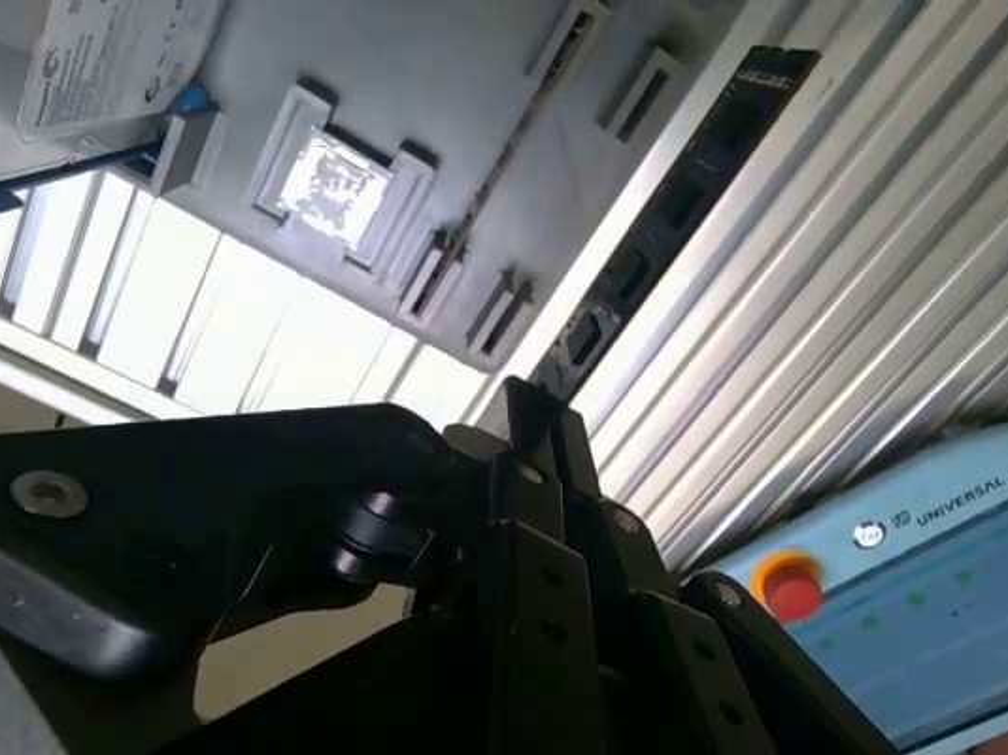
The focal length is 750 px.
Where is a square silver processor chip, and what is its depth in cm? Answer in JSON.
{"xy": [333, 189], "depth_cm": 31.0}
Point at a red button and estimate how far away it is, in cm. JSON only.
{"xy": [791, 586], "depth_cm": 38.4}
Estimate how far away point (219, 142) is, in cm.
30.9
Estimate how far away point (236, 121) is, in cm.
30.6
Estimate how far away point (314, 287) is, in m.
0.350
